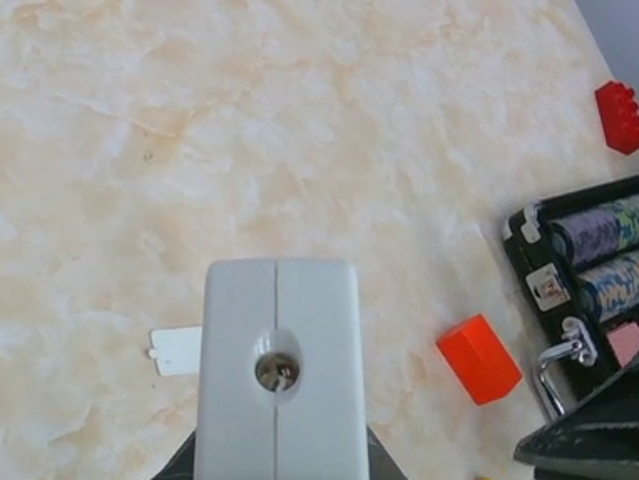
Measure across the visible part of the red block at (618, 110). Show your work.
Actual size ≈ 6.9 cm
Endpoints: (611, 83), (629, 152)
Apparent size = √((629 - 611)² + (152 - 83)²) = 71 px
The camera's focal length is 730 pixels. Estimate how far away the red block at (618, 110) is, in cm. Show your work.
Distance = focal length × actual size / apparent size = 730 × 6.9 / 71 = 70.9 cm
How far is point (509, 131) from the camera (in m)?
0.597
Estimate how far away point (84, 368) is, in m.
0.338
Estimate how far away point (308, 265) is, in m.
0.093
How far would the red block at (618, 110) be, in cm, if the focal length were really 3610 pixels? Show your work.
Distance = focal length × actual size / apparent size = 3610 × 6.9 / 71 = 350.8 cm
